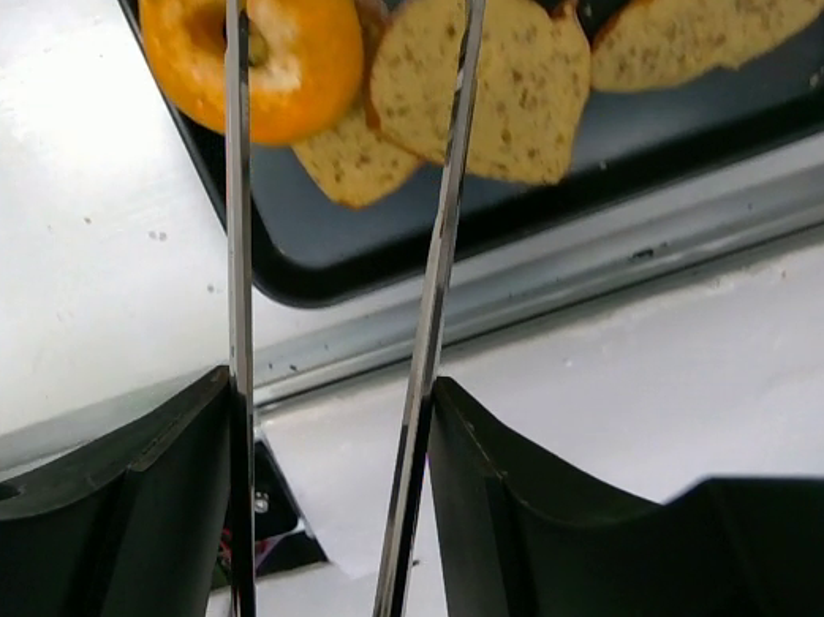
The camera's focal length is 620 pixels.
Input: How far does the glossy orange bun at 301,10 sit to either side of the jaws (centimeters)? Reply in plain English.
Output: In the left-right direction, the glossy orange bun at 301,10 is displaced from the claw by 1.6 centimeters to the left.
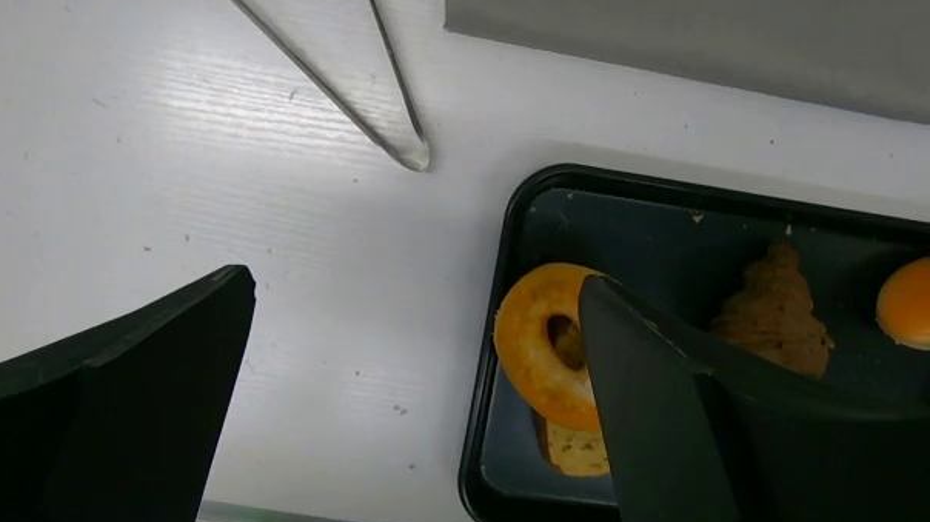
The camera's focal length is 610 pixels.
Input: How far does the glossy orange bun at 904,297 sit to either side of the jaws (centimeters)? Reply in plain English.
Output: In the left-right direction, the glossy orange bun at 904,297 is displaced from the claw by 29.3 centimeters to the right.
